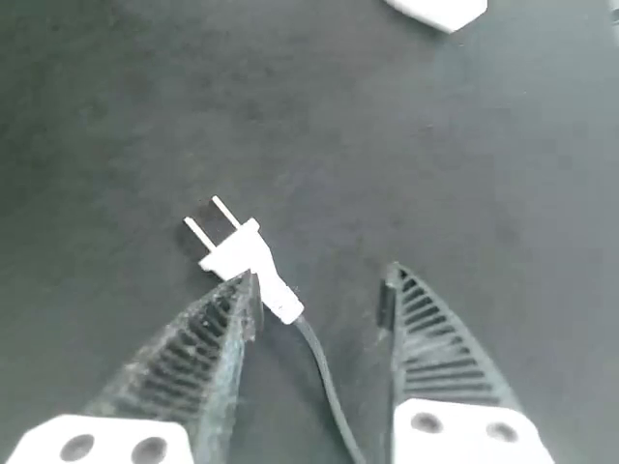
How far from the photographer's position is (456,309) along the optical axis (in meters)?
0.218

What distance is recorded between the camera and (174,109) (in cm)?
15.8

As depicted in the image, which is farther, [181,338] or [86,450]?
[181,338]

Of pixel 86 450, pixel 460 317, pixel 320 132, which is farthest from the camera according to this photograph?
pixel 460 317

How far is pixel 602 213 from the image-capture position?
0.302 metres

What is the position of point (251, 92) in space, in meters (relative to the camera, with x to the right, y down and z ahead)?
(-0.021, -0.053, 0.174)

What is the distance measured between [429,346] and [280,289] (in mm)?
77

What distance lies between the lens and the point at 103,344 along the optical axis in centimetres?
13.9

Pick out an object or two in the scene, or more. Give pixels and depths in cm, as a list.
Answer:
- white two-prong plug (234, 254): 15.5 cm

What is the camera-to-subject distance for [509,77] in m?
0.262

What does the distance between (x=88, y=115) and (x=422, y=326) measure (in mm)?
121

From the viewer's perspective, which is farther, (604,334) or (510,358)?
(604,334)

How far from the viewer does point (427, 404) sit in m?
0.078

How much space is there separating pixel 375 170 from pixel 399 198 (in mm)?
18

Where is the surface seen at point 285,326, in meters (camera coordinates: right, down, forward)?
(-0.007, 0.039, 0.171)

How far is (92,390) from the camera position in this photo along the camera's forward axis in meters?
0.136

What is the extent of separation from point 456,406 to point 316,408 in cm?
10.7

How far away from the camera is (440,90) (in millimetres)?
230
